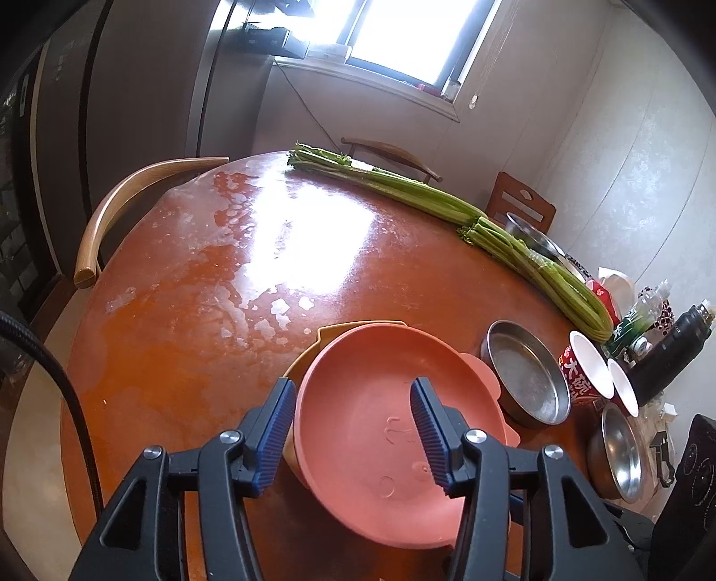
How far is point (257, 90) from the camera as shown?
2.661ft

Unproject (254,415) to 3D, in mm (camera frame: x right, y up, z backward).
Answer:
(-37, -38, -90)

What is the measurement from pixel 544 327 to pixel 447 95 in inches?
48.34

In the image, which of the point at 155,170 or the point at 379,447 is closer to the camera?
the point at 379,447

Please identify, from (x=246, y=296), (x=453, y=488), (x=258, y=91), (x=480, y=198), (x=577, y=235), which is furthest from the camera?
(x=480, y=198)

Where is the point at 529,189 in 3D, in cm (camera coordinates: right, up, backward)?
(87.1, 61.5, -107.2)

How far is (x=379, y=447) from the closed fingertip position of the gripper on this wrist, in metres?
0.049

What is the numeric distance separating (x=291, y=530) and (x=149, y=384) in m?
0.125

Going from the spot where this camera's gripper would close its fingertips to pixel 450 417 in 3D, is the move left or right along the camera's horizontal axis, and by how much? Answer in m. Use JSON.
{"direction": "right", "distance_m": 0.035}

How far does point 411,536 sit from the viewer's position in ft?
0.296

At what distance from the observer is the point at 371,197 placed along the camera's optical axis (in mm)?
465

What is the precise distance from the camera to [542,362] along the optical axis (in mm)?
289

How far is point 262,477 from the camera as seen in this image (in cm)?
6.9

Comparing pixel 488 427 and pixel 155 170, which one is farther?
pixel 155 170

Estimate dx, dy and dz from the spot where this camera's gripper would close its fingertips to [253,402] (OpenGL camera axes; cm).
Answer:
(-6.4, -2.2, -2.8)

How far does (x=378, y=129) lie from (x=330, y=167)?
2.866 ft

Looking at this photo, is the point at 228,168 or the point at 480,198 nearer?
the point at 228,168

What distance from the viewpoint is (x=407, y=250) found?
0.364 meters

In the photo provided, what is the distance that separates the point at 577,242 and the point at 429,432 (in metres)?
1.404

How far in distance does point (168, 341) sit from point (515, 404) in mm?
284

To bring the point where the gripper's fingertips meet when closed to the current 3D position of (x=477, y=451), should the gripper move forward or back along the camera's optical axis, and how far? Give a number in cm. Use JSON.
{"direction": "back", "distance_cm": 6.1}

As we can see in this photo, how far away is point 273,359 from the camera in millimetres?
185

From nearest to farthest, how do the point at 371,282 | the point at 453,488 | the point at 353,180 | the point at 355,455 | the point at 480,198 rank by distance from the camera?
the point at 453,488
the point at 355,455
the point at 371,282
the point at 353,180
the point at 480,198

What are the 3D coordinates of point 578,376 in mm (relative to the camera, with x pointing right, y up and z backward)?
(265, -76, -240)

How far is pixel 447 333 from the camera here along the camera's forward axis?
0.893ft

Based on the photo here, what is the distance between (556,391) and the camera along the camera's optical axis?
0.848 feet

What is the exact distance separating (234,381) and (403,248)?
28.2 centimetres
